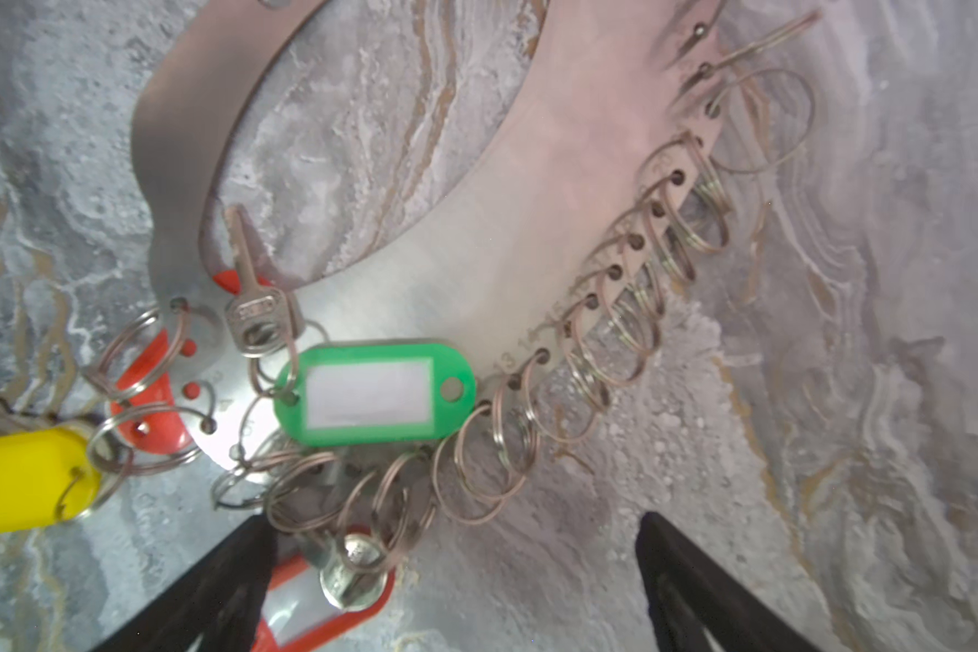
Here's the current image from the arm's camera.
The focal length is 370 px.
[request] Is the yellow tag at (12, 474) to the left or right of the small silver key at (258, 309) in the image?
[reply] left
[request] In the camera image, is the yellow tag at (12, 474) up or down from the small silver key?
[reply] down
[request] Is the green tag at (377, 394) right or left of the gripper's fingertips from this viewpoint?
[reply] left
[request] Is 2 inches forward too short, in the sense that the gripper's fingertips would stop short of the small silver key? (Y/N)
[reply] N.
